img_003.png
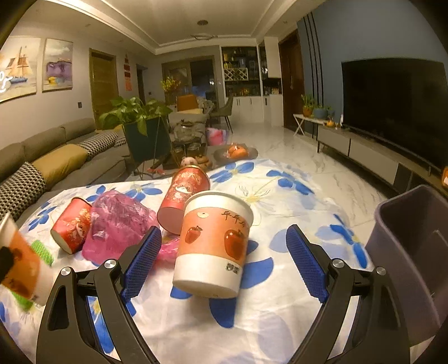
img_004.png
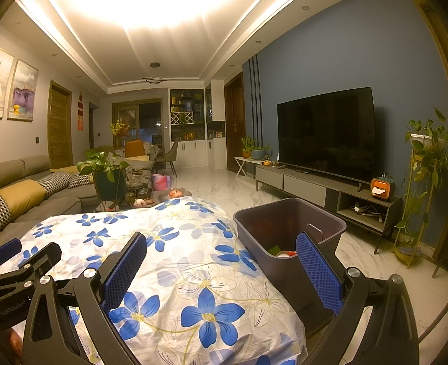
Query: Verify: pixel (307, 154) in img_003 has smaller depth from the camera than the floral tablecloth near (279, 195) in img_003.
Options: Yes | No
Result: No
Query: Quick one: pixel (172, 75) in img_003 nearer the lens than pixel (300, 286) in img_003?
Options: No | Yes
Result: No
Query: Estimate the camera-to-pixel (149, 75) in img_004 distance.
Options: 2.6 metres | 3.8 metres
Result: 3.8 metres
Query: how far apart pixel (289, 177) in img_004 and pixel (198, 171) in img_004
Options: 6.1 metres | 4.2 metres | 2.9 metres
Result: 2.9 metres
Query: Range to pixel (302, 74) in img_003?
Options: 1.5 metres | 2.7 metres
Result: 2.7 metres
